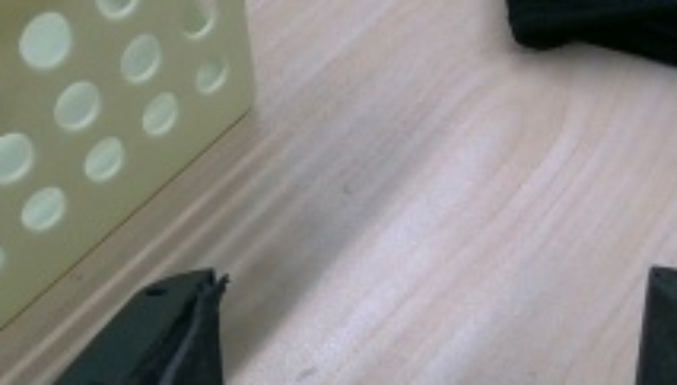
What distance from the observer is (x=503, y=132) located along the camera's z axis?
0.169 m

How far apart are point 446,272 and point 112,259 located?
7.3cm

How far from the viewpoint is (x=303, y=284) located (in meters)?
0.147

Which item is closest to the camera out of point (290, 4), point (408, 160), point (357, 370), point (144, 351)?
point (144, 351)

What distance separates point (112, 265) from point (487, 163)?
0.088m

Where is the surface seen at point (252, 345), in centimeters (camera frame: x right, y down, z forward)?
(-1.7, 3.1, 13.9)

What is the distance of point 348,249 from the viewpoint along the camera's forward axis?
15.2 cm

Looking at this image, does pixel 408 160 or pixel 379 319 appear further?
pixel 408 160

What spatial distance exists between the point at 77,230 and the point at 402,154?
0.074 m

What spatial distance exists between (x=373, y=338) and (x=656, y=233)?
2.68 inches

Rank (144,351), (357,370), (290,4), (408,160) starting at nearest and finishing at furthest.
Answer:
1. (144,351)
2. (357,370)
3. (408,160)
4. (290,4)

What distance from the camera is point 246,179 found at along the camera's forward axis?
6.45 inches

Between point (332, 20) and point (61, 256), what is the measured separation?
0.095 m

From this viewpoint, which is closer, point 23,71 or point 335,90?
point 23,71

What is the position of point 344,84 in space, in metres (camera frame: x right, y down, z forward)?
(0.002, -0.027, 0.181)

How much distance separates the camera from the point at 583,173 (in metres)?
0.161

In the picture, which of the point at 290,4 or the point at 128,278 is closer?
the point at 128,278

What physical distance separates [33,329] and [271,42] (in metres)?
0.094

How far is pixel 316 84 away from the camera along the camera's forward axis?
181 mm

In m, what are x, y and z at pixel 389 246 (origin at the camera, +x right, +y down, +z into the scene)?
(0.011, 0.012, 0.152)

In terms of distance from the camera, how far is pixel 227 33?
15.1 centimetres

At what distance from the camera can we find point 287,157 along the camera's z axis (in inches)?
6.59

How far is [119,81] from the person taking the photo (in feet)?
0.433
